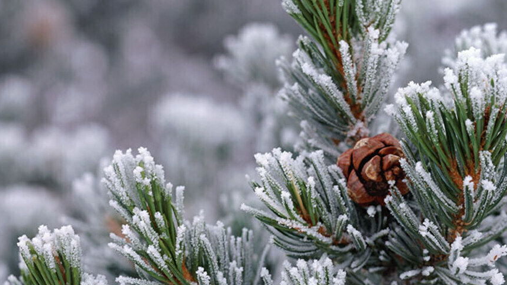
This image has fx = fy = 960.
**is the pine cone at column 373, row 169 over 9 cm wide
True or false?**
false

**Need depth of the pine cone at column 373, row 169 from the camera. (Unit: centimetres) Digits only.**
43.6

